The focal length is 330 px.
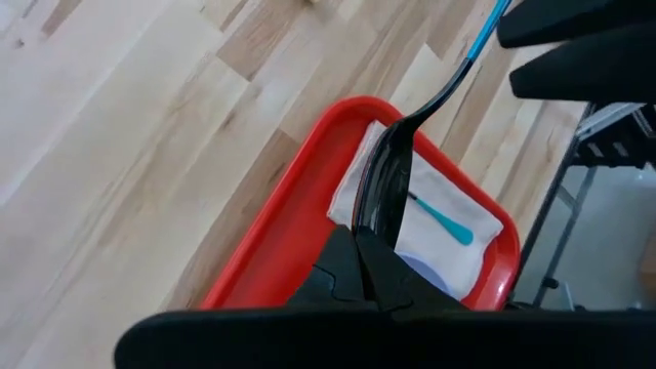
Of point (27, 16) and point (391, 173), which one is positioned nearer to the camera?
point (391, 173)

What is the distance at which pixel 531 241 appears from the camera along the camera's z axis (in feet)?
1.653

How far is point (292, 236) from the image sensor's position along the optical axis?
337 mm

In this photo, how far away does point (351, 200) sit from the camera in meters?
0.347

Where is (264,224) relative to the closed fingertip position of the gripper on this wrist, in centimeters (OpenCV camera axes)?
(-7.1, 1.6, 20.0)

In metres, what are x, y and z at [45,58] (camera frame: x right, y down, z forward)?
(-0.212, -0.096, 0.245)

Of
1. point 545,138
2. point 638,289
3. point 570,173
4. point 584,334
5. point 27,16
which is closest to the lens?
point 584,334

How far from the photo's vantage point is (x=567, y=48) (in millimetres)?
123

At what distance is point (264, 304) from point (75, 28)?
0.283m

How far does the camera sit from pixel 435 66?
0.405 metres

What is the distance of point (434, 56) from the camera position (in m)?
0.404

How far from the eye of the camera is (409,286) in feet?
0.220

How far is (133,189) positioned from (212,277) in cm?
10.4

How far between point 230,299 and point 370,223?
0.243 m

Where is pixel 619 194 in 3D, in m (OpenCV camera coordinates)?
(1.941, 0.045, 2.200)

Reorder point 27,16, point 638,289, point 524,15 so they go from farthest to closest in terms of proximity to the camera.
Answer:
point 638,289, point 27,16, point 524,15

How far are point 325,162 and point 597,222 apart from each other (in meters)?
2.469

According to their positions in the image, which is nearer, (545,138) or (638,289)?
(545,138)

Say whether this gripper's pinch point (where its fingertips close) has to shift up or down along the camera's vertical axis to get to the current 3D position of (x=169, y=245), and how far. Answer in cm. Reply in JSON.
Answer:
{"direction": "down", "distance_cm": 3.2}

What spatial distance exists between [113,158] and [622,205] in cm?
292.0

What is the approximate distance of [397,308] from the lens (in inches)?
2.43

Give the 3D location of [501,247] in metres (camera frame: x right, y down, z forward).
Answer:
(0.236, 0.083, 0.455)

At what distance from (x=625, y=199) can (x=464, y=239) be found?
2585 mm

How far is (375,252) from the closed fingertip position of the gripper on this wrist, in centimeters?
2.4

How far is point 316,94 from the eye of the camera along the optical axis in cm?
34.1

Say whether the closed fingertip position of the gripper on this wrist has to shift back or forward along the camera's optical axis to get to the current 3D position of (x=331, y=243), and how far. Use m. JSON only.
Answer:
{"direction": "back", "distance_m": 0.018}
